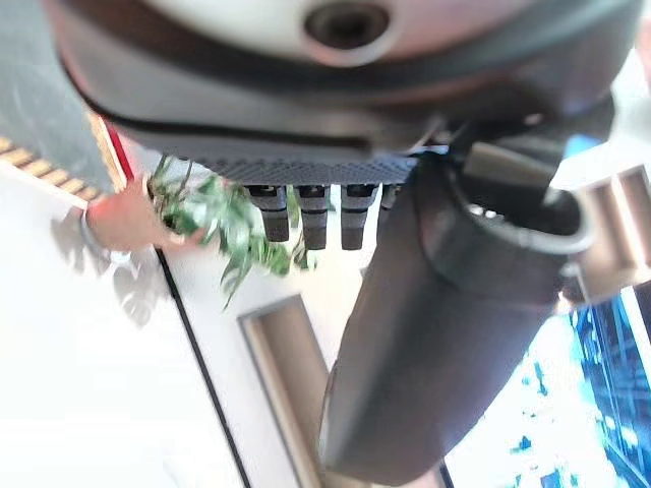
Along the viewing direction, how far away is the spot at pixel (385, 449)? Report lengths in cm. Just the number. 7.8
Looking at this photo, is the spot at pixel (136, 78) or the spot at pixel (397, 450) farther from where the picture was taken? spot at pixel (397, 450)
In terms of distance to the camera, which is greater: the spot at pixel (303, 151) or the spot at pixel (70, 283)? spot at pixel (70, 283)
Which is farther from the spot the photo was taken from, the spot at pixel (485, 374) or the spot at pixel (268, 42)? spot at pixel (485, 374)
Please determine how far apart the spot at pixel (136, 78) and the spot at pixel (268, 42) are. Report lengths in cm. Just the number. 2.2
